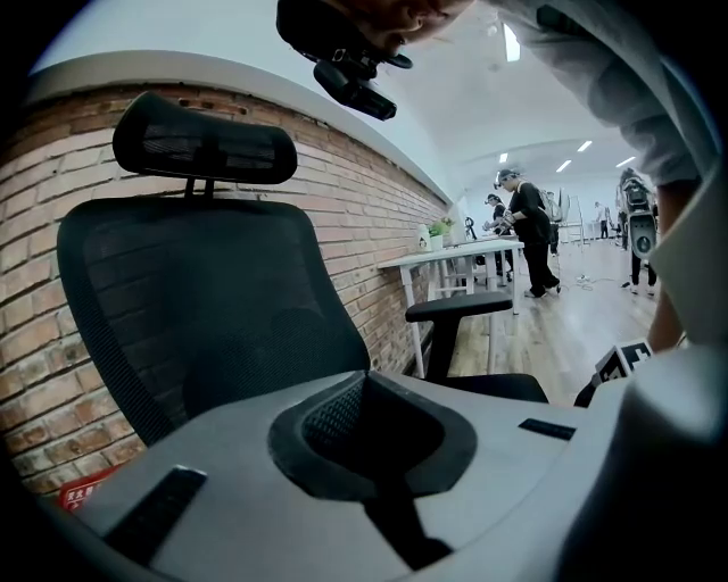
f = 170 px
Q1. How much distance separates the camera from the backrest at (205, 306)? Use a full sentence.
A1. The camera depth at the backrest at (205, 306) is 21.8 centimeters.

